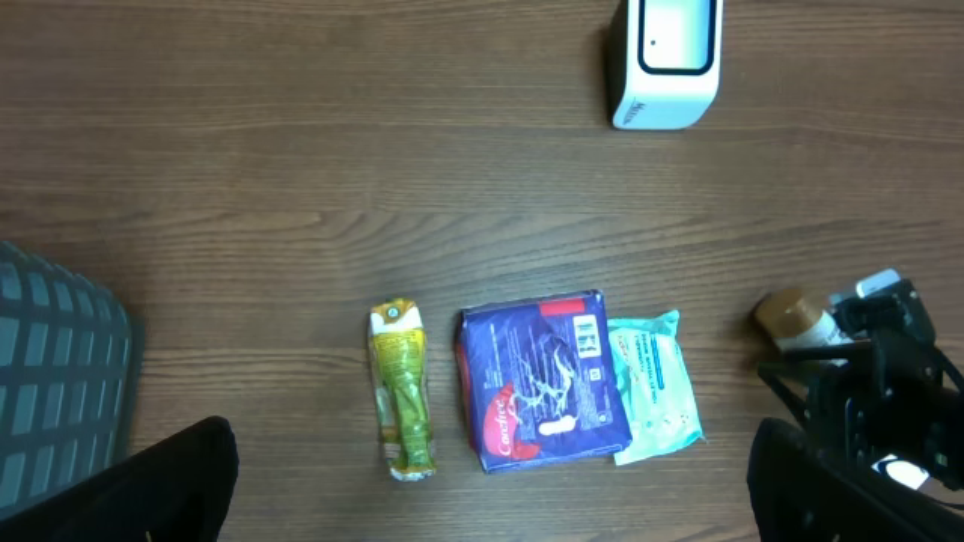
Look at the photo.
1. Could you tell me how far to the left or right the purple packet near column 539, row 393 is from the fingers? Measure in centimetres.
Right: 4.2 centimetres
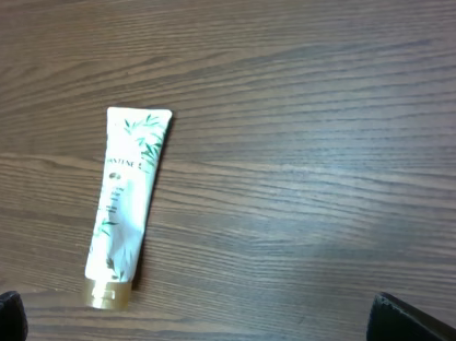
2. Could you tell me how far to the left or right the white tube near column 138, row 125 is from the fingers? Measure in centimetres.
Left: 6.3 centimetres
